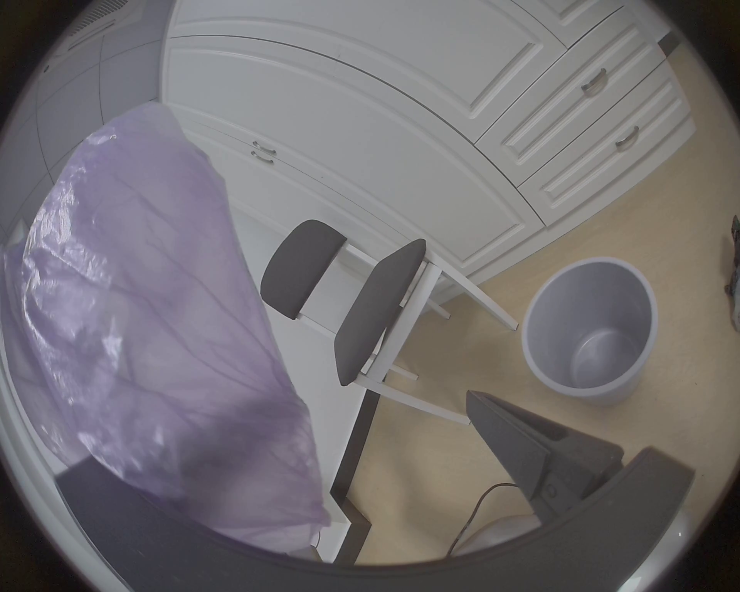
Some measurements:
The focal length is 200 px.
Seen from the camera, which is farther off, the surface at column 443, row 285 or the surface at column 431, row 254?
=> surface at column 443, row 285
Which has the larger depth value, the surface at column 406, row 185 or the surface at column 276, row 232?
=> surface at column 276, row 232
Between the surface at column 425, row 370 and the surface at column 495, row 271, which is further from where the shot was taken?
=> surface at column 425, row 370
